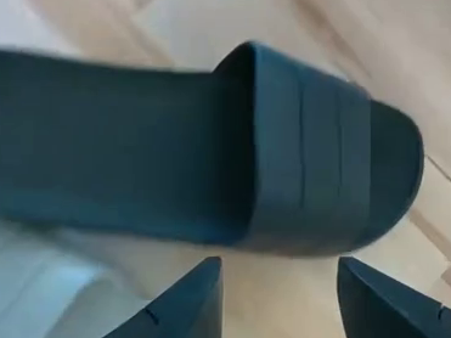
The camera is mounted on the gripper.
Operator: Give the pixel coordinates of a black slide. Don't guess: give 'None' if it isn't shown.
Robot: <169, 147>
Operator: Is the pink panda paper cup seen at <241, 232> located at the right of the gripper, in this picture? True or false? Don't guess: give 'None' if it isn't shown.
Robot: None
